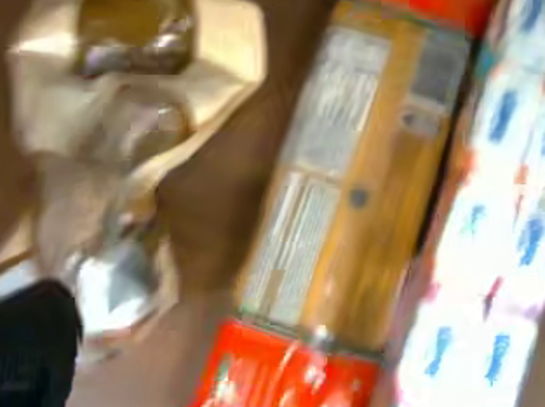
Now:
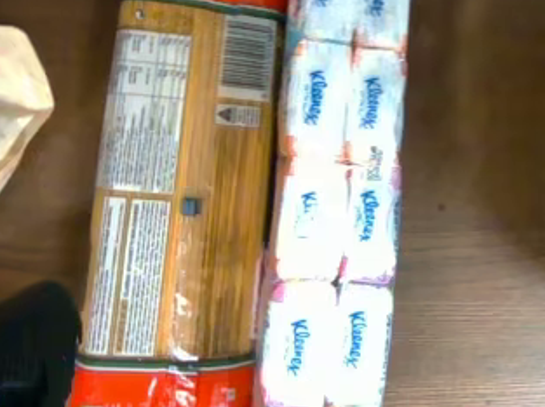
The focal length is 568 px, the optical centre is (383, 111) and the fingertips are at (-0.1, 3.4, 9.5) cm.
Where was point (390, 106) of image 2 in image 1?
out of view
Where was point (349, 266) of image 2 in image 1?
[503, 287]
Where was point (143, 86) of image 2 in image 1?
[340, 78]
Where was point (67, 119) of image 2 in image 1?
[265, 96]
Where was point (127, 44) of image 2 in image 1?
[335, 39]
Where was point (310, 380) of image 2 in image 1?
[444, 389]
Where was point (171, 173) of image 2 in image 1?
[347, 162]
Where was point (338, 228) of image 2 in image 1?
[501, 247]
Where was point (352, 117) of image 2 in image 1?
[535, 143]
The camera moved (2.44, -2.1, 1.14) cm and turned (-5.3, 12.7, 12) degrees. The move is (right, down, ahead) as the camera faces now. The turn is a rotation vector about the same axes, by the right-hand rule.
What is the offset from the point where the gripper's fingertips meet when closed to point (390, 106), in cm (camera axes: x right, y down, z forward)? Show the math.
In image 1: out of view, so can't triangulate
Estimated depth ≈ 26.5 cm
Right of the camera = (x - centre x) · depth / focal length = (390 - 383) · 26.5 / 568 = 0.3 cm
Down from the camera = (y - centre y) · depth / focal length = (106 - 111) · 26.5 / 568 = -0.2 cm
From the fingertips = (right, down, depth) - fingertips = (0.3, -0.2, 26.5) - (-0.1, 3.4, 9.5) = (0.4, -3.6, 17.0) cm
If I closed now, would that point be between the fingertips? no
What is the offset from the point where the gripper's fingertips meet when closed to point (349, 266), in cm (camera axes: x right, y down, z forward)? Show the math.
In image 1: (503, 287)
Lens distortion: small
Without the rotation = (503, 287) rotated by (5.3, -12.7, -12) degrees = (402, 213)
Disparity in x = 402 - 349 = 53 px
Pixels from centre = 402 - 383 = 19 px
Depth = (focal length · move right - pixels from centre · move ahead) / disparity = (568 · 2.44 - 19 · 1.14) / 53 = (1385.92 - 21.66) / 53 = 1364.26 / 53 = 25.7 cm
Right of the camera = (x - centre x) · depth / focal length = (349 - 383) · 25.7 / 568 = -1.5 cm
Down from the camera = (y - centre y) · depth / focal length = (266 - 111) · 25.7 / 568 = 7.0 cm
From the fingertips = (right, down, depth) - fingertips = (-1.5, 7.0, 25.7) - (-0.1, 3.4, 9.5) = (-1.4, 3.6, 16.2) cm
If I closed now, would that point be between the fingertips? no
